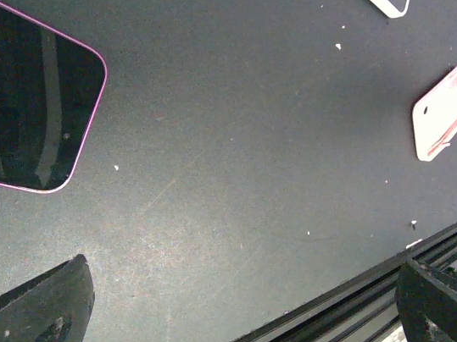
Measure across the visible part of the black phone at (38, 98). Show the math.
Physical size ≈ 7.4 cm
Endpoints: (38, 22), (38, 192)
Size in pixels = 192 - 22 = 170 px
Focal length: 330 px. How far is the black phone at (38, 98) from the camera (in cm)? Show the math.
Distance from the camera = focal length · physical size / size in pixels = 330 · 7.4 / 170 = 14.4 cm
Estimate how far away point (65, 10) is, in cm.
15.4
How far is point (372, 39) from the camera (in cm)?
31.5
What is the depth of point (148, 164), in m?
0.19
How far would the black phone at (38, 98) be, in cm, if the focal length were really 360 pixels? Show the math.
Distance from the camera = focal length · physical size / size in pixels = 360 · 7.4 / 170 = 15.7 cm
